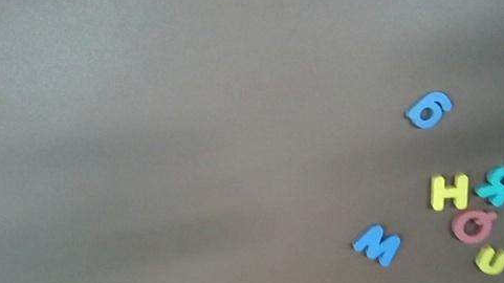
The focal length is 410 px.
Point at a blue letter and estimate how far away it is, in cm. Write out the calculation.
Position in the image: (378, 246)
Opposite edges: (361, 234), (394, 253)
Apparent span = √((394 - 361)² + (253 - 234)²) = 38 px
True span ≈ 3.6 cm
Depth = focal length · true span / apparent span = 410 · 3.6 / 38 = 38.8 cm
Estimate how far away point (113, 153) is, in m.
0.368
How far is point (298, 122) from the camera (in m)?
0.352
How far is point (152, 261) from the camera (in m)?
0.398
